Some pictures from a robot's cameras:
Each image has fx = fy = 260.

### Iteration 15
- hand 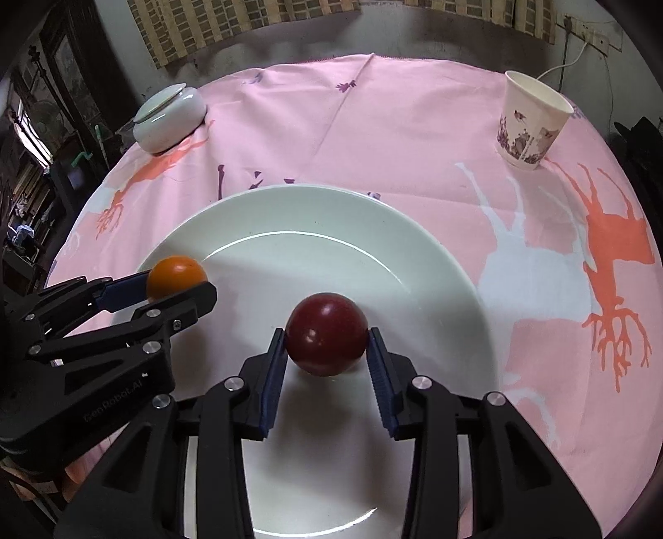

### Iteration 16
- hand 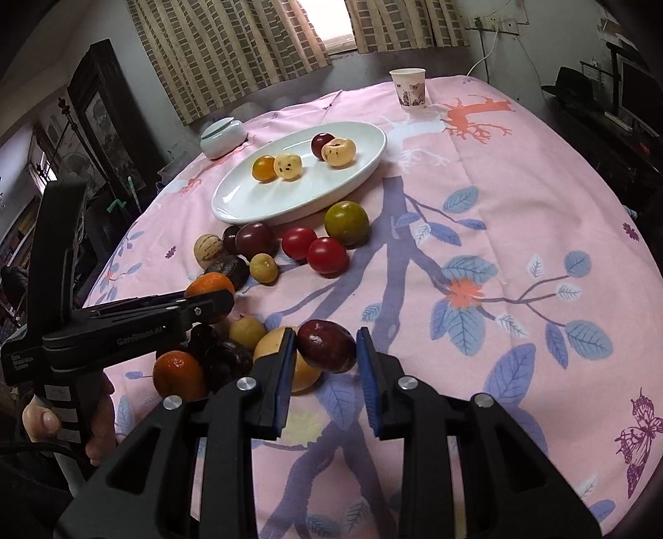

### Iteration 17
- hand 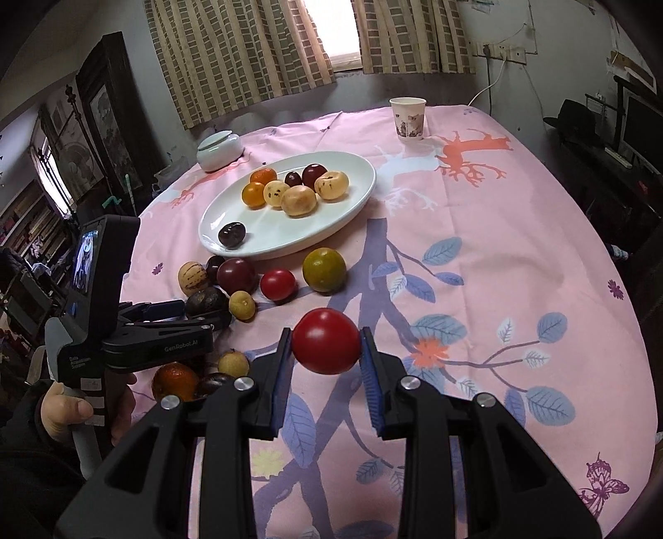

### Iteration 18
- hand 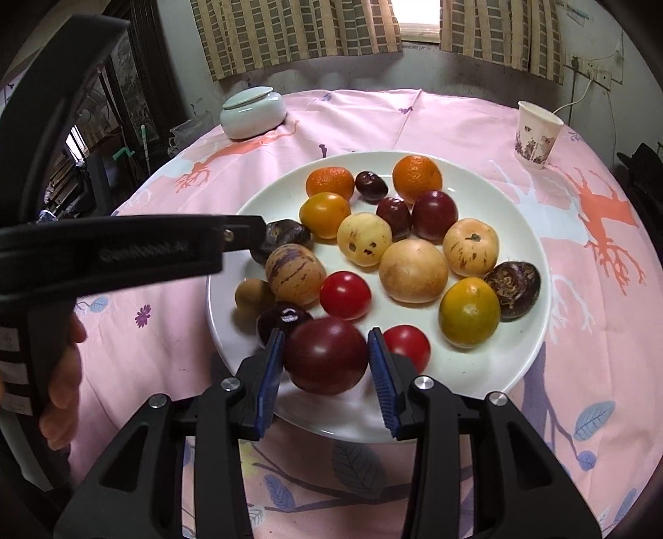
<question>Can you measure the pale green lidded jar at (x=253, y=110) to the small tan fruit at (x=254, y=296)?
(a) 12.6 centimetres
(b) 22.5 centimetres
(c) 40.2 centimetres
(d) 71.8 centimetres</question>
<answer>c</answer>
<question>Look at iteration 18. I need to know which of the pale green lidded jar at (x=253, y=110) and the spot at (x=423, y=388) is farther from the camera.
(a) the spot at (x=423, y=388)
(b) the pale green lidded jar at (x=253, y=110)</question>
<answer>b</answer>
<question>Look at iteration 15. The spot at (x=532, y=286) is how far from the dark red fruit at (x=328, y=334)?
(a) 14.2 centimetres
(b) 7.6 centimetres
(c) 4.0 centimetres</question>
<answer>a</answer>
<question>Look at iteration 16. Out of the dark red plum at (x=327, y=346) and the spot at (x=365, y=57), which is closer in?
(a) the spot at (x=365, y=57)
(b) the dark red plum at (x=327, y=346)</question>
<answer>b</answer>
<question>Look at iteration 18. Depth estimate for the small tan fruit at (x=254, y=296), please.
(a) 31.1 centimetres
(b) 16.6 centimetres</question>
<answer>b</answer>
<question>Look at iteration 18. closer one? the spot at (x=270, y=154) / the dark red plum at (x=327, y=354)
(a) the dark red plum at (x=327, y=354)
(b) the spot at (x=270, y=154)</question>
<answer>a</answer>
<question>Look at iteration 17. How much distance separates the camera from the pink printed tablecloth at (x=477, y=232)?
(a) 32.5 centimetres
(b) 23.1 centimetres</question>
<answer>b</answer>
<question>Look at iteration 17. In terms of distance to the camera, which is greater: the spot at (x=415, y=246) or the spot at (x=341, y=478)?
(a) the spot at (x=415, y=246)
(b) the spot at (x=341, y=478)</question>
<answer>a</answer>
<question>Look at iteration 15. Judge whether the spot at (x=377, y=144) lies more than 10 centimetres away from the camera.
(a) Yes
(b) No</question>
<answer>a</answer>
